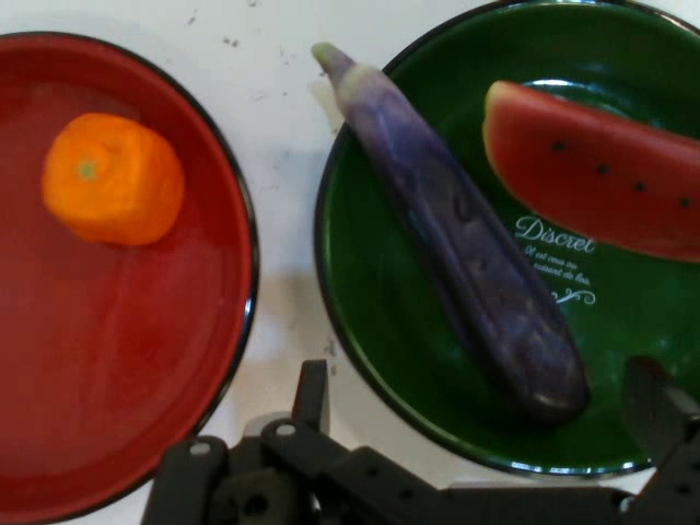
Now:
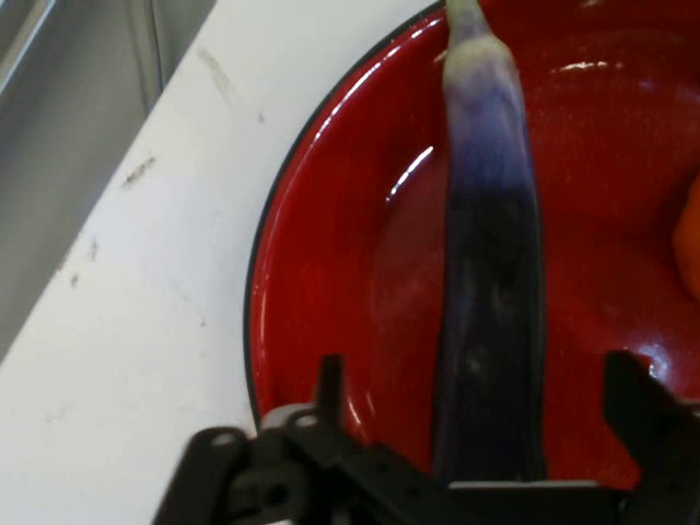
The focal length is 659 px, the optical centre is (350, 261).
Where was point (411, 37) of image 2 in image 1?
out of view
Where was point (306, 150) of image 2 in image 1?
out of view
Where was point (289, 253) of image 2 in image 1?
out of view
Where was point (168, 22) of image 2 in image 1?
out of view
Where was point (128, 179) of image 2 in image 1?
out of view
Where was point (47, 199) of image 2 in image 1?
out of view
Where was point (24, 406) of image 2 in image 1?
out of view
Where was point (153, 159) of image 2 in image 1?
out of view
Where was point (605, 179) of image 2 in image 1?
[36, 181]
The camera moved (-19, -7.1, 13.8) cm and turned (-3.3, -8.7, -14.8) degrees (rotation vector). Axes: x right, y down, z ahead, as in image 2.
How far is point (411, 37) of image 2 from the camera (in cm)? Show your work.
Match in image 1: out of view, so can't triangulate
Estimated depth ~ 23.5 cm
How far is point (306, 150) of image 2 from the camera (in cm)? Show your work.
Match in image 1: out of view, so can't triangulate
Estimated depth ~ 24.3 cm
